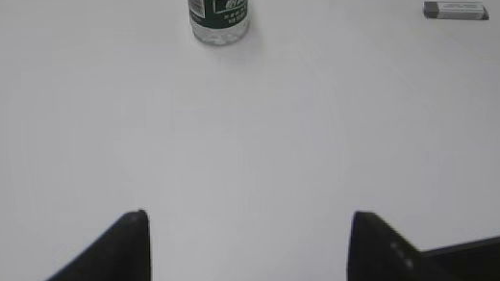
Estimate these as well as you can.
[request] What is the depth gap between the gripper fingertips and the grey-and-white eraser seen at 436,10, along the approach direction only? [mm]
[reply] 394 mm
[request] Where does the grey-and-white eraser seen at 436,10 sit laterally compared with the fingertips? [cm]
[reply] 19.7 cm to the right
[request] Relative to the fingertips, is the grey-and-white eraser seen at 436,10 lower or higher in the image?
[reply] higher
